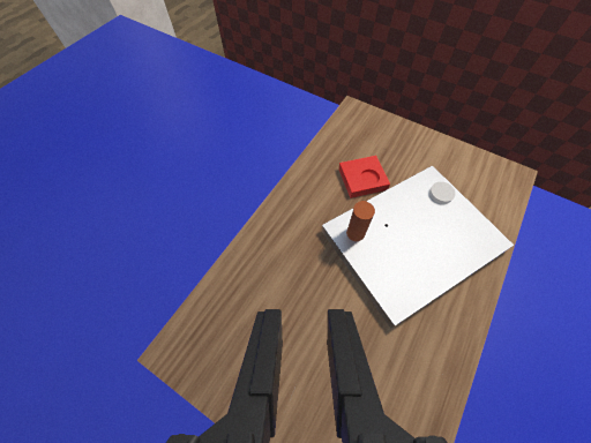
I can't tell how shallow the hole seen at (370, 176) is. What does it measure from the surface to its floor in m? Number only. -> 0.006
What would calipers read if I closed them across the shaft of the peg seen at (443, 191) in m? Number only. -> 0.035
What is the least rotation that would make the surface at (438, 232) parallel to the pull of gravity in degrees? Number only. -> 90
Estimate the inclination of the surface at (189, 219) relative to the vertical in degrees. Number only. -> 90
